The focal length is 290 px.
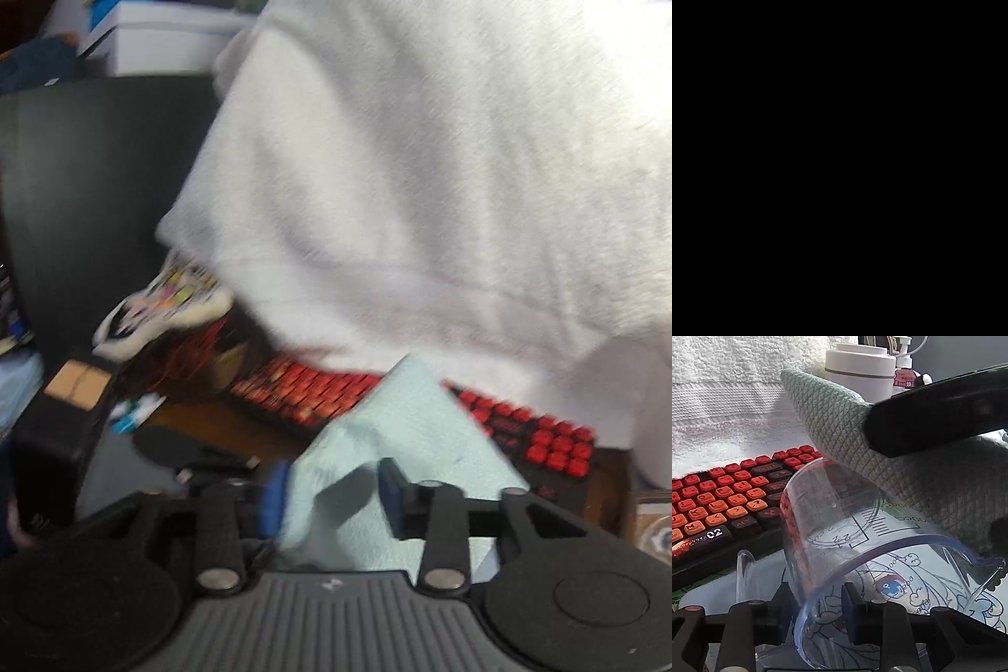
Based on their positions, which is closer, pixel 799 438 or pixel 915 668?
pixel 915 668

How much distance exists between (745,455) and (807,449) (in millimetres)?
85

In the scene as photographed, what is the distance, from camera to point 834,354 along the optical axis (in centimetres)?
36.1

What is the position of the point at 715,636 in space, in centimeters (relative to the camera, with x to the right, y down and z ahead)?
(-4.3, 4.6, 8.4)

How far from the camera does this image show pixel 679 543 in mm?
203

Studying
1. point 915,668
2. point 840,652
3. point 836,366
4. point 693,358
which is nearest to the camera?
point 915,668

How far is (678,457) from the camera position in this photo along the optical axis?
29.3 centimetres

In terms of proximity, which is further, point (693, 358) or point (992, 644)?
point (693, 358)

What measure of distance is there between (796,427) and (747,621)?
14.14 inches

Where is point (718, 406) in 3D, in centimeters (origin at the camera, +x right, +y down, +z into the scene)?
(-15.0, -12.4, 31.6)

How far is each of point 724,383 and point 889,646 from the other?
0.343 m

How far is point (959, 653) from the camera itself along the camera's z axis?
0.063 meters

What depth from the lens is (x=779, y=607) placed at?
99 mm

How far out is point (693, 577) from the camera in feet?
0.652

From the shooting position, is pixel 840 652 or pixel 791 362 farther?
pixel 791 362

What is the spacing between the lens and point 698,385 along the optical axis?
0.284m

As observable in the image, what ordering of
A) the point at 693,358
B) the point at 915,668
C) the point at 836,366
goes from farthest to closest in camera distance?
1. the point at 836,366
2. the point at 693,358
3. the point at 915,668

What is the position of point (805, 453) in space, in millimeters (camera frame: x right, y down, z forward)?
(-45, -66, 365)

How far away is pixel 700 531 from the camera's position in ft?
0.727

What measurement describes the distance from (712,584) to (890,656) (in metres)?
0.178

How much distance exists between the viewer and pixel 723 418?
32.8 cm

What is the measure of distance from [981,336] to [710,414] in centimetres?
48.8

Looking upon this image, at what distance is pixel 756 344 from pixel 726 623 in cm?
35.5
